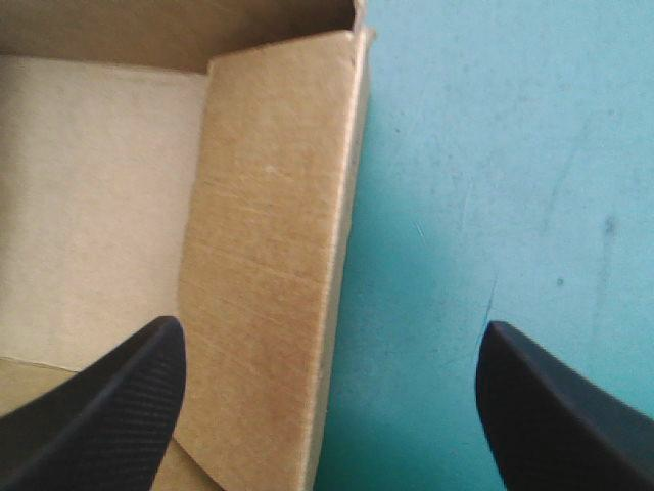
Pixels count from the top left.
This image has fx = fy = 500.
side offset from the gripper to the box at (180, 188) (meters; positive means right) = -0.08
forward reach from fingertips to the box (meters) = 0.17
